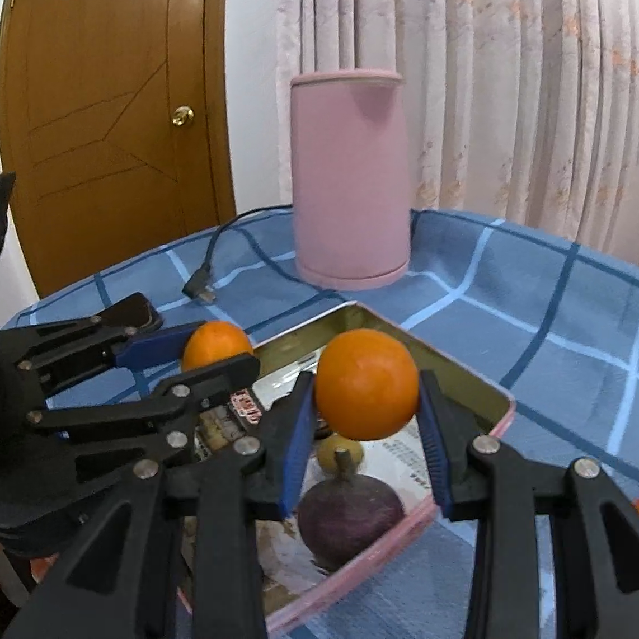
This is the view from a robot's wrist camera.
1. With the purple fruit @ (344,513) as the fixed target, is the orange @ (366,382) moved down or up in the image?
down
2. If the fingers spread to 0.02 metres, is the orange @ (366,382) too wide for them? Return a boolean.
True
